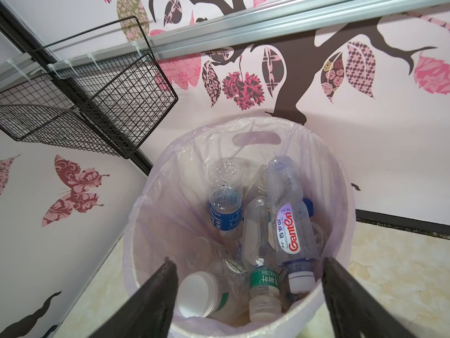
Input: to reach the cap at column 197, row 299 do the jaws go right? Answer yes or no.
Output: No
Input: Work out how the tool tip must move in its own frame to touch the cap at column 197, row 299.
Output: Left: 5.0 cm; down: 11.7 cm; forward: 5.2 cm
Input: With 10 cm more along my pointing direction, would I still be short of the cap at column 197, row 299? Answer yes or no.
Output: No
